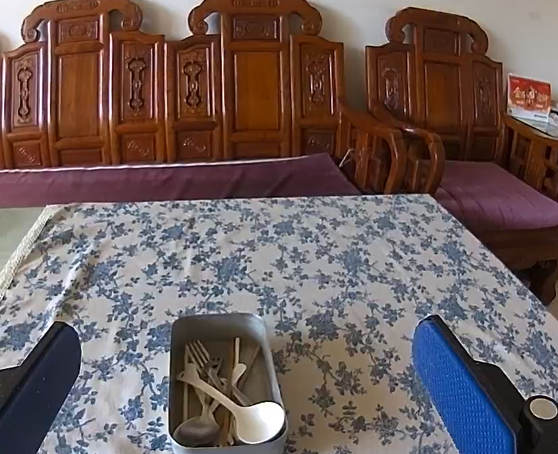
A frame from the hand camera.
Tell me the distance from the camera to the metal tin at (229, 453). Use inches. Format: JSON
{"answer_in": 14.4}
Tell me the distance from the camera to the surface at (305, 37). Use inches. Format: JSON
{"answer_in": 59.2}
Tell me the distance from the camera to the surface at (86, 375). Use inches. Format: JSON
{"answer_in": 19.0}
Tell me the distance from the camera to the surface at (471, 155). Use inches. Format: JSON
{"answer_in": 68.0}
